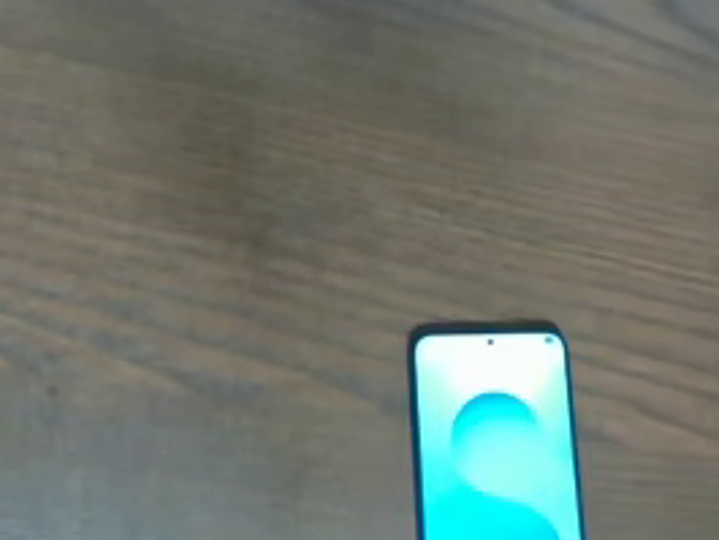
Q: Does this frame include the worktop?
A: Yes
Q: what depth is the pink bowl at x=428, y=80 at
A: Not found
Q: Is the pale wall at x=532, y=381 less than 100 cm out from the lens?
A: Pale wall not visible
